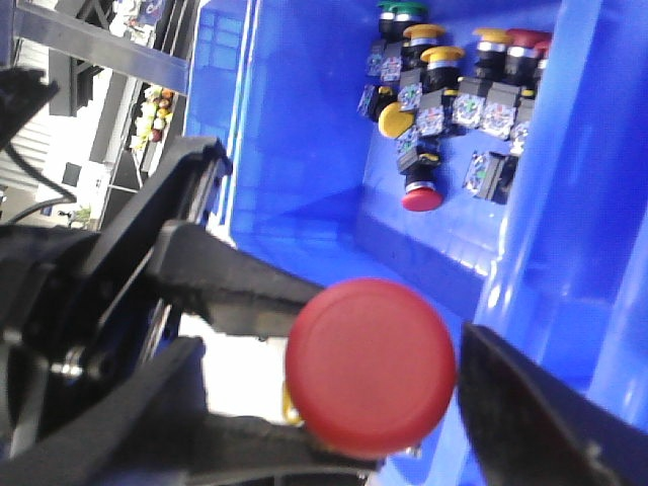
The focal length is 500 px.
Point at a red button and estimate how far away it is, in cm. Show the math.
Position in the image: (370, 354)
Endpoints: (341, 284), (400, 450)
Span in the image = √((400 - 341)² + (450 - 284)²) = 176 px
Real span ≈ 3.4 cm
Distance = focal length × real span / span in the image = 500 × 3.4 / 176 = 9.7 cm
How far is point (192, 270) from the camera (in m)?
0.156
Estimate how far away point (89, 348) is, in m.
0.142
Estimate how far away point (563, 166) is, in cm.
16.8
